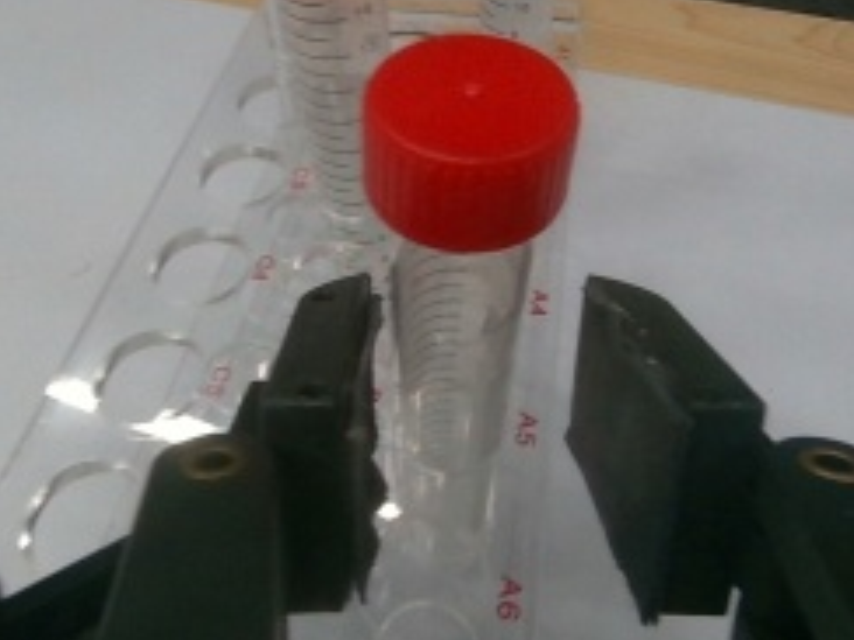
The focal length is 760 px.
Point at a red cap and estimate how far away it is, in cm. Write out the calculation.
Position in the image: (470, 99)
Opposite edges: (470, 36), (470, 250)
Apparent size = 250 - 36 = 214 px
Actual size: about 2.1 cm
Distance from the camera = focal length * actual size / apparent size = 760 * 2.1 / 214 = 7.5 cm
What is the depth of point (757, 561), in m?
0.072
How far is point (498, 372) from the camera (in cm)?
9.5
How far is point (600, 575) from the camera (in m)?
0.172
